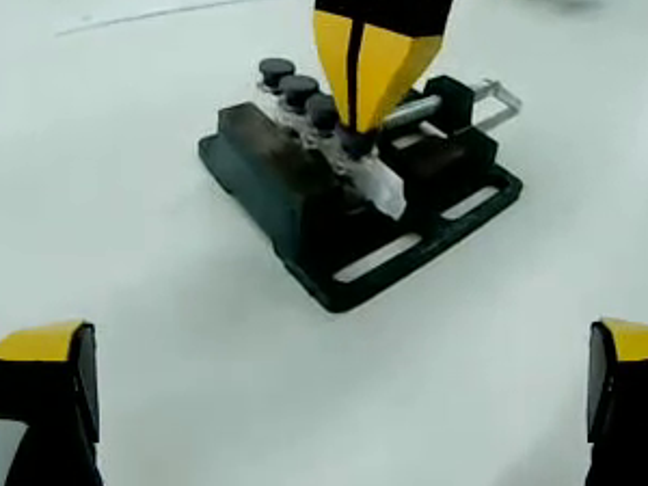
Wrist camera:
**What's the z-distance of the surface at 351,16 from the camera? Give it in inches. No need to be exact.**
6 inches.

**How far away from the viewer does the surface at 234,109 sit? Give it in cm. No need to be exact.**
23 centimeters.

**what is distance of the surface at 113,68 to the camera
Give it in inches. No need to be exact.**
13 inches.

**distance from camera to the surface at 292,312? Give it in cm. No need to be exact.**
20 centimeters.

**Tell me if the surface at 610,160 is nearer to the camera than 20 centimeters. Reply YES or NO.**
NO.

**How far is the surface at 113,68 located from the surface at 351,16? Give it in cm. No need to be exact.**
27 centimeters.

